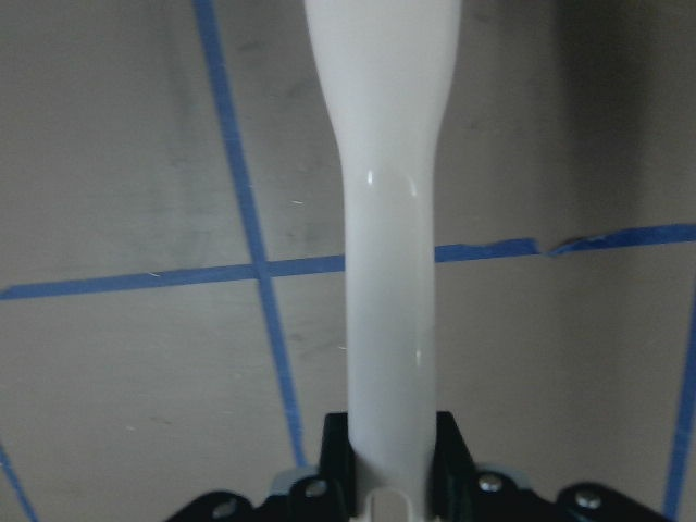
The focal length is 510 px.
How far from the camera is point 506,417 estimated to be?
0.314 m

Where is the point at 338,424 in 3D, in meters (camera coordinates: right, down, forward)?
(-0.003, 0.047, 0.147)

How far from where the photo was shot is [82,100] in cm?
27.2

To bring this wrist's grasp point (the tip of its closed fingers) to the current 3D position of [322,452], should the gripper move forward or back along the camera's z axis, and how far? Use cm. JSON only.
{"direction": "back", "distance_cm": 2.8}

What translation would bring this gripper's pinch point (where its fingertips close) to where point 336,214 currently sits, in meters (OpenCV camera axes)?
(-0.019, -0.084, 0.116)

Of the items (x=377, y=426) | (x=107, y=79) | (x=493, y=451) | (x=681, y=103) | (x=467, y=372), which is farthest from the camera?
(x=493, y=451)

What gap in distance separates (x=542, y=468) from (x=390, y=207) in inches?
10.64

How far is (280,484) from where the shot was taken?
117 mm

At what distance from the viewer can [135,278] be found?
0.312 metres

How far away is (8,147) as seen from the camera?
0.289m

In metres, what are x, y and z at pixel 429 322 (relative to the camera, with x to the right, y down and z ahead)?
(0.021, 0.016, 0.135)

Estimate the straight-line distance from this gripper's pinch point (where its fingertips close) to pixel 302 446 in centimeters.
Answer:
20.4

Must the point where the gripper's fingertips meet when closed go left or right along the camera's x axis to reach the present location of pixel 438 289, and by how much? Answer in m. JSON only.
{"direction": "right", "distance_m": 0.038}

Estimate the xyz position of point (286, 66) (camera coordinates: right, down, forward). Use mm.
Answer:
(-31, -97, 250)

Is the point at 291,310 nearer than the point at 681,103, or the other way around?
the point at 681,103

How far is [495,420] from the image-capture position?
316 mm

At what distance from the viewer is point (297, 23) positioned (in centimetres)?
24.2

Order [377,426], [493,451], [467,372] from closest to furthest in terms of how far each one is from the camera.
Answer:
1. [377,426]
2. [467,372]
3. [493,451]

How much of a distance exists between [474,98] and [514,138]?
0.028 meters

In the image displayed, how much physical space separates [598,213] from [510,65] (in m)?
0.087

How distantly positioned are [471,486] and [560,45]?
0.201 meters

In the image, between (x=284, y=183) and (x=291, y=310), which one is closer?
(x=284, y=183)

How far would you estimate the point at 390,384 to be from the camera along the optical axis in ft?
0.434

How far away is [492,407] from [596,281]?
10.0 centimetres

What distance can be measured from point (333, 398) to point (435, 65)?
0.806ft

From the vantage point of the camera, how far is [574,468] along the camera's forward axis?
322 millimetres

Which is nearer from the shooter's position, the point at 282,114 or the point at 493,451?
the point at 282,114
